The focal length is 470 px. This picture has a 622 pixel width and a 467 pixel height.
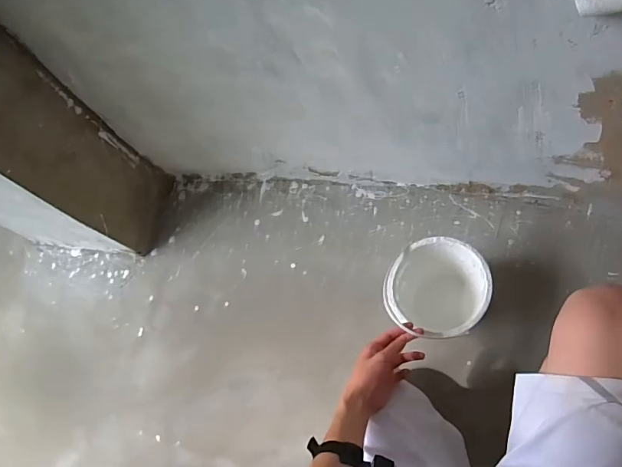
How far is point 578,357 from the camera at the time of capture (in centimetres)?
37.5

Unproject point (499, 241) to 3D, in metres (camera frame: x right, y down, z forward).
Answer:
(0.392, 0.012, 0.932)

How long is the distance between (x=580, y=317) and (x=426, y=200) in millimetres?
652

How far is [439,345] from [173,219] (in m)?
0.752

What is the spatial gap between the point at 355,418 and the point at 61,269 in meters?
1.083

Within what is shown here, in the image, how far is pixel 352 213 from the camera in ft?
3.465

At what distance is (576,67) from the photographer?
54.3 centimetres

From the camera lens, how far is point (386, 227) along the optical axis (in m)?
1.023

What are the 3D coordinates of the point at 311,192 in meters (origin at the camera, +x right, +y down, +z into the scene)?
(-0.001, -0.095, 1.104)

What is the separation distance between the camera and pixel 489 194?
0.970m

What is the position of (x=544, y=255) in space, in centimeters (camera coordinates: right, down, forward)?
(48.1, 3.8, 89.3)

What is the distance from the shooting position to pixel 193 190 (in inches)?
48.35

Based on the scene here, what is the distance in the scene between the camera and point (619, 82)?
20.98 inches

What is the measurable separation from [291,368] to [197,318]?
26.4 cm

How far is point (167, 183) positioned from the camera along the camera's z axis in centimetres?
122.4

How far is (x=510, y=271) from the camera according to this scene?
89.7 cm

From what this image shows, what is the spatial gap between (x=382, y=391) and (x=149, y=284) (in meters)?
0.730
